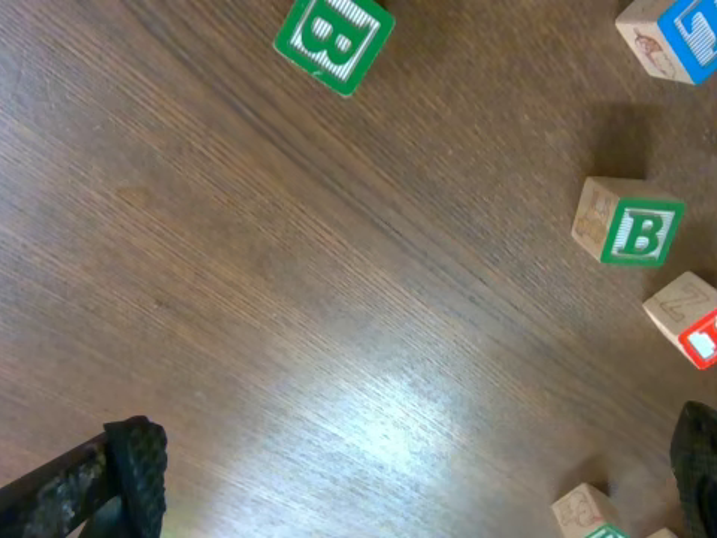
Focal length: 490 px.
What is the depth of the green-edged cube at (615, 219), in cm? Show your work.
Real span ≈ 4.0 cm
Edges: (579, 209), (673, 236)
Span in pixels = sqrt((673 - 579)^2 + (236 - 209)^2) = 98 px
Depth = focal length * real span / span in pixels = 490 * 4.0 / 98 = 20.0 cm
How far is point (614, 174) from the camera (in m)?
0.220
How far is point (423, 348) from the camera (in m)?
0.255
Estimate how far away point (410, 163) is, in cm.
20.9
